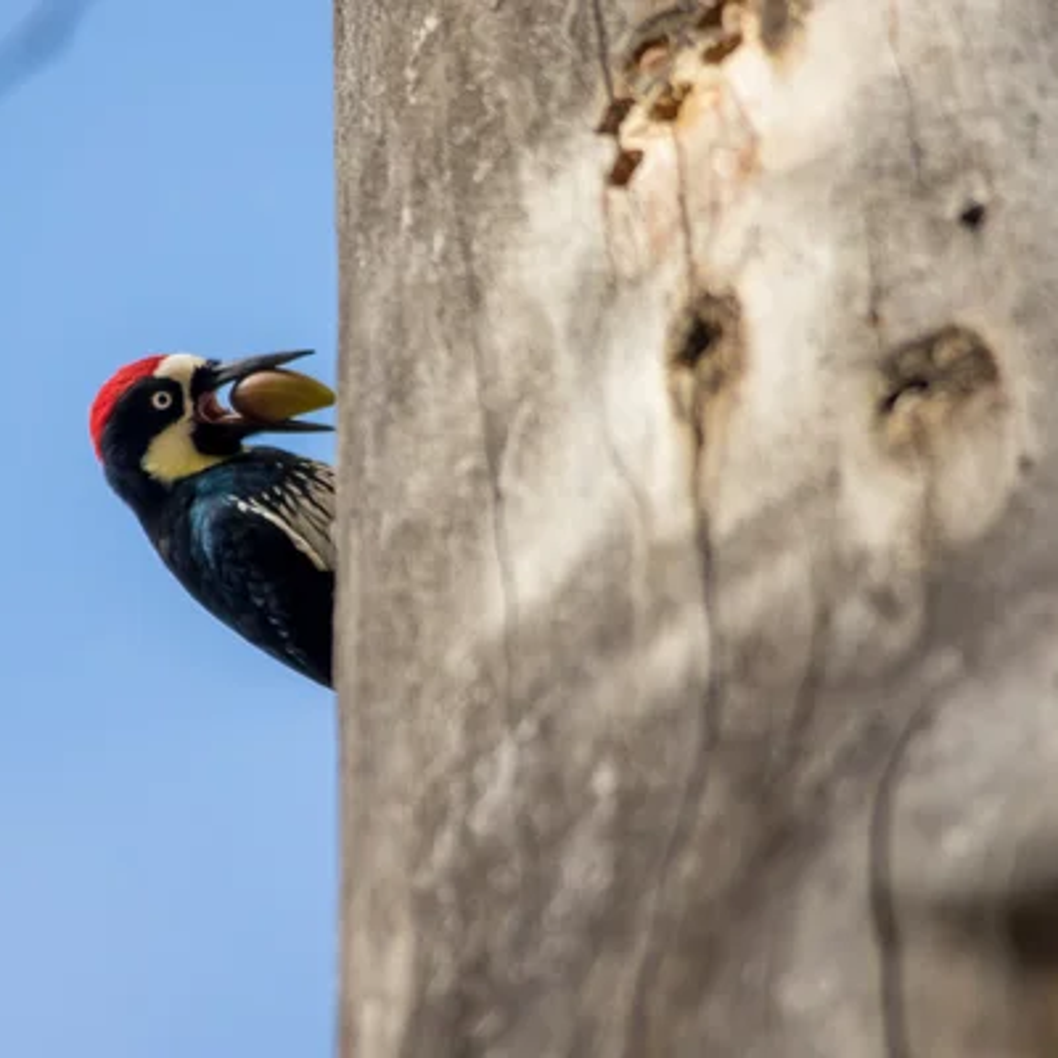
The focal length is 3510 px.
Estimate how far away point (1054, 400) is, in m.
0.501
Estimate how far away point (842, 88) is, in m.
0.530
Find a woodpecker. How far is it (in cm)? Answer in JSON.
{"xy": [228, 493], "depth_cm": 93.0}
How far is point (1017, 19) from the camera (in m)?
0.529
